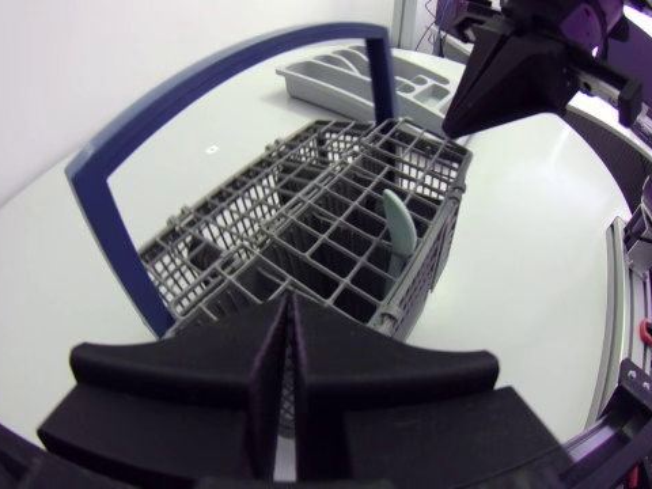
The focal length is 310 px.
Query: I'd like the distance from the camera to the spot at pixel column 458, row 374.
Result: approx. 4.1 cm
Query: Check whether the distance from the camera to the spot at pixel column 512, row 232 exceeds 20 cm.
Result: yes
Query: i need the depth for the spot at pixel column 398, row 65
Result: approx. 61.3 cm
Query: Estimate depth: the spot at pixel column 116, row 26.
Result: approx. 36.9 cm
